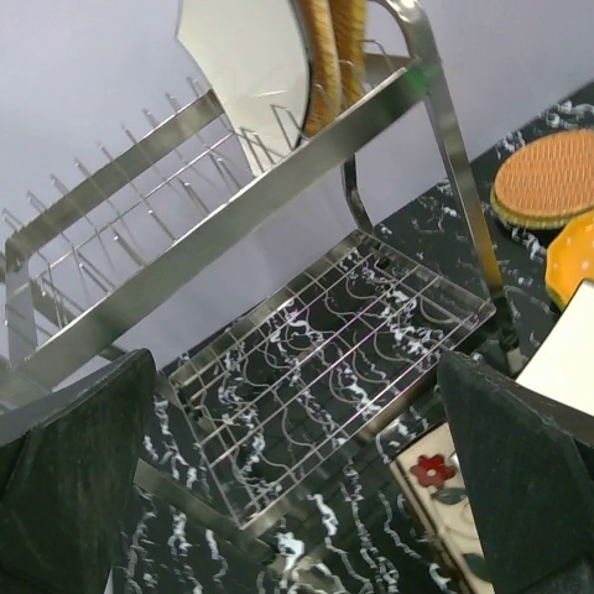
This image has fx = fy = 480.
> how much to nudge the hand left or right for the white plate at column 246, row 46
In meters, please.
Left by 0.049 meters.
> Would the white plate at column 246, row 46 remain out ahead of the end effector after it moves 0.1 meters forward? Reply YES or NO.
YES.
